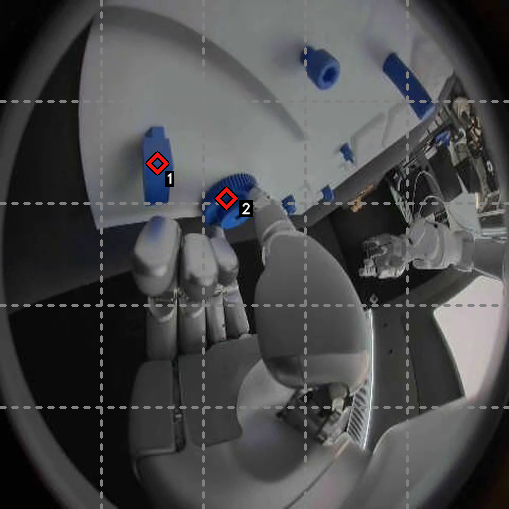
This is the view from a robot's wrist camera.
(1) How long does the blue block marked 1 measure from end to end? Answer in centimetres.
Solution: Around 3.3 cm.
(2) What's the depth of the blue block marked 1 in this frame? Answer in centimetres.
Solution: Around 4.5 cm.
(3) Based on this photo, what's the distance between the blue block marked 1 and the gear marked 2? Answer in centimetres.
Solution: Around 7.4 cm.
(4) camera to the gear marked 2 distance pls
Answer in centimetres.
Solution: Around 11.7 cm.
